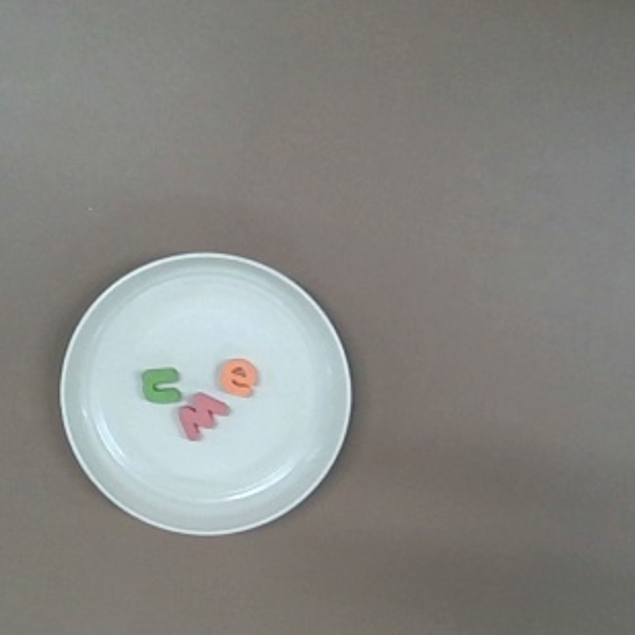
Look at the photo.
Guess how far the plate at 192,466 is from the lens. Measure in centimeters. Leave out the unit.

57.8

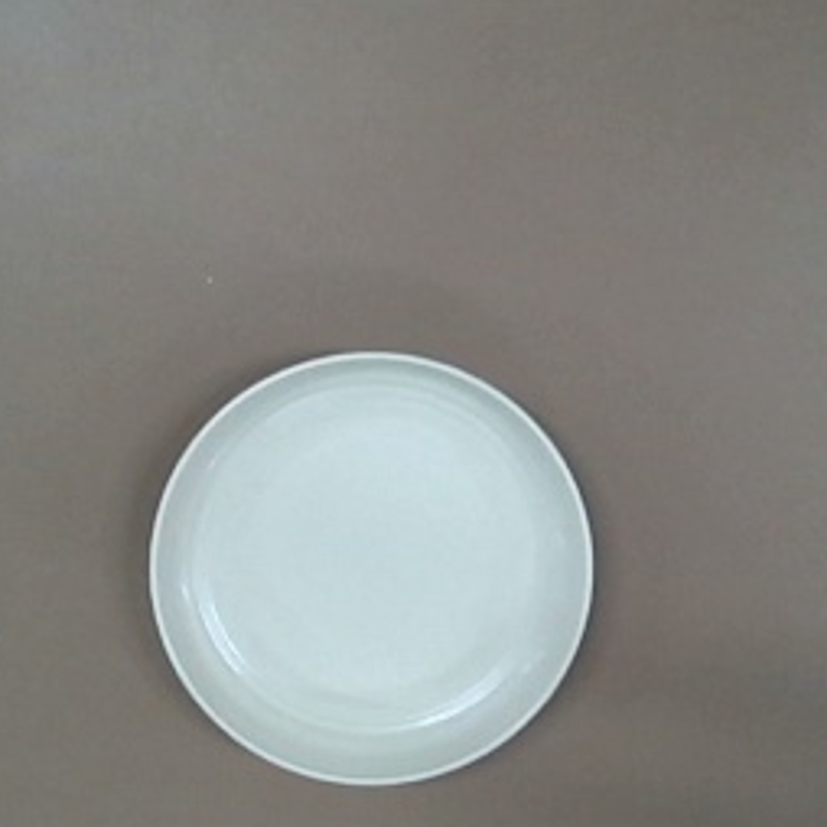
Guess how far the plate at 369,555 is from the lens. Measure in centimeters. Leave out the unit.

58.5

